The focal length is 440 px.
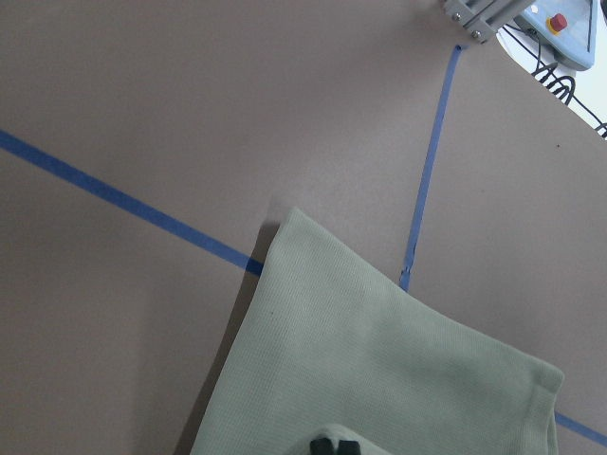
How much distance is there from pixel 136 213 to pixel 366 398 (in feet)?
0.69

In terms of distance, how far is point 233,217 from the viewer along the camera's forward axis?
1.055 feet

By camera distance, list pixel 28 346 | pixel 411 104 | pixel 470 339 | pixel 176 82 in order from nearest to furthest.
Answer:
pixel 28 346 → pixel 176 82 → pixel 470 339 → pixel 411 104

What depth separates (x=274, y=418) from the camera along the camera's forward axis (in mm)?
290

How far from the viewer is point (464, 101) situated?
48.9 centimetres

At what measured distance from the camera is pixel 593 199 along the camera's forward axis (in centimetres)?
56.5

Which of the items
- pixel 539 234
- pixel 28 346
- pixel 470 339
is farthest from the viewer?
pixel 539 234

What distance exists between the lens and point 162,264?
0.943 feet

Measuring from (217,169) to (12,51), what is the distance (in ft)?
0.48

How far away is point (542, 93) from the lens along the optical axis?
1.884ft

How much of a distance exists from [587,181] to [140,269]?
22.06 inches

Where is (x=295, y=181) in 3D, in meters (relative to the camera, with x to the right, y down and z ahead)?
(-0.007, -0.039, 0.355)

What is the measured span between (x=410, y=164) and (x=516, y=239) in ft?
0.49

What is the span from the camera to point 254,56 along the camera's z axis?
14.52 inches

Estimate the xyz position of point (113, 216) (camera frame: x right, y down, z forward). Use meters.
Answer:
(-0.122, -0.009, 0.282)

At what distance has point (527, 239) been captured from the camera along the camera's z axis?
1.564ft

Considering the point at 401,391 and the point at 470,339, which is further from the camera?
the point at 470,339

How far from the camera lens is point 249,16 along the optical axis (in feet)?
1.24

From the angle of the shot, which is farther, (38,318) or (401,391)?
(401,391)

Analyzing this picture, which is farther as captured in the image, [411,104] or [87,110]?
[411,104]

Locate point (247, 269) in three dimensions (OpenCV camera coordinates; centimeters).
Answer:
(-4.1, 2.8, 31.5)

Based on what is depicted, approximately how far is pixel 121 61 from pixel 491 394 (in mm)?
405

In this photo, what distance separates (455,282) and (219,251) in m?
0.23
